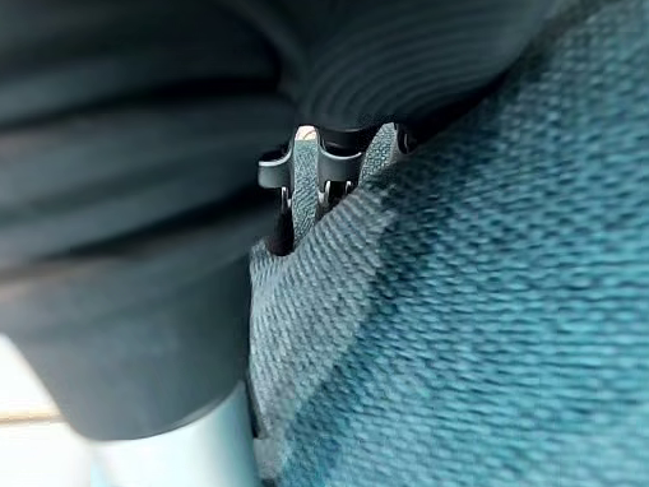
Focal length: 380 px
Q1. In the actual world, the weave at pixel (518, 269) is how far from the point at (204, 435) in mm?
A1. 61

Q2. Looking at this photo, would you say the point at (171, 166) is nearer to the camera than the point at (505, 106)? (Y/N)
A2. Y

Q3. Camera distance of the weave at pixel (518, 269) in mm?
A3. 67

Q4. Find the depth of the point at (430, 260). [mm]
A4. 78

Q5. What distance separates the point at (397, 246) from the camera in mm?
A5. 82

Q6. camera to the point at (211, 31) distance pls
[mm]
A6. 46

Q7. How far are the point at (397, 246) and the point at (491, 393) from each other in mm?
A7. 33

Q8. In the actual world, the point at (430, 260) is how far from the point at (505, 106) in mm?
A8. 32

